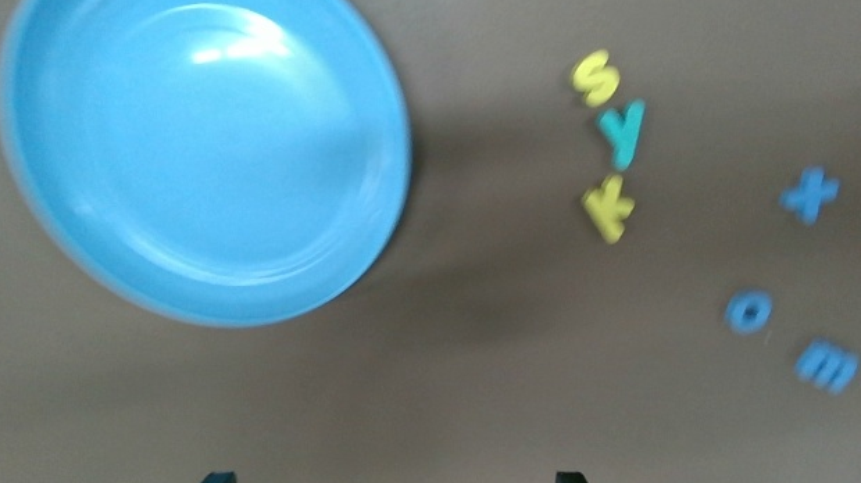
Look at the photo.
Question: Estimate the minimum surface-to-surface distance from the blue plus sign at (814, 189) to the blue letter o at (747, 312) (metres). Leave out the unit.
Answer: 0.048

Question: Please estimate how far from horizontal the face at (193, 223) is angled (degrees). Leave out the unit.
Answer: 3

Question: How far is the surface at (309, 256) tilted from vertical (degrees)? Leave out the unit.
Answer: 68

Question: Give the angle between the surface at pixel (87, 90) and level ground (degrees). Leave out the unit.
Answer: 22

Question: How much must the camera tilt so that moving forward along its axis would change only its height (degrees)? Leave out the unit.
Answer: 18

